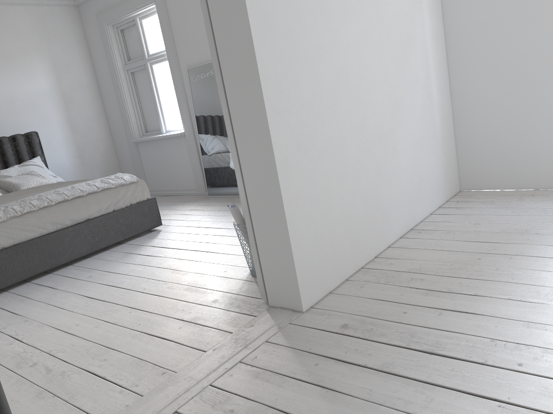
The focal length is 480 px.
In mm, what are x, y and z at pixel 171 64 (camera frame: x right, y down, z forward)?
(-1267, -1703, 5778)

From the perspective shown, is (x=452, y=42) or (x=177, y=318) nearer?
(x=177, y=318)

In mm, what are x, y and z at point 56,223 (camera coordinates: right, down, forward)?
(-1784, 152, 3893)

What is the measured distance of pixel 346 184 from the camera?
267cm

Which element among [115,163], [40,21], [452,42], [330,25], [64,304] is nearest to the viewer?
[330,25]

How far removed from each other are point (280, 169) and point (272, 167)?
4cm

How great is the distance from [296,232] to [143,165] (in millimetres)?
4915

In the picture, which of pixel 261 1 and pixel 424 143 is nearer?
pixel 261 1

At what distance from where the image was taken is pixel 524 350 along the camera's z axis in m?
1.74

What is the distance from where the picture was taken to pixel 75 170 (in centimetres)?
664

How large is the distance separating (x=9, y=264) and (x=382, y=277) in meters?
2.78

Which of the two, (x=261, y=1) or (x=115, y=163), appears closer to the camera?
(x=261, y=1)

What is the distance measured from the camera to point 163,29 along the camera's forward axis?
18.7ft

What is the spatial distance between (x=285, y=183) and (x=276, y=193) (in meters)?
0.07

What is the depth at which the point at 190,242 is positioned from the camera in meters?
4.00

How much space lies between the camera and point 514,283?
2.25 metres

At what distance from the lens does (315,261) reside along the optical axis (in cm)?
244

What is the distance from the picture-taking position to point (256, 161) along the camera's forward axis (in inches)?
89.5

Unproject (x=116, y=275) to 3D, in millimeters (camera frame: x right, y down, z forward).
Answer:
(-1171, 516, 3503)

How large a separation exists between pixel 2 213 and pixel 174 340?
7.07ft

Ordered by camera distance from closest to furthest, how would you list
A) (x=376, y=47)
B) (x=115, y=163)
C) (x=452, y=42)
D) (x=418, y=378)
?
(x=418, y=378) → (x=376, y=47) → (x=452, y=42) → (x=115, y=163)

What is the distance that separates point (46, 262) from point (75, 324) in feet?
4.25

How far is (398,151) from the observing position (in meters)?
3.16
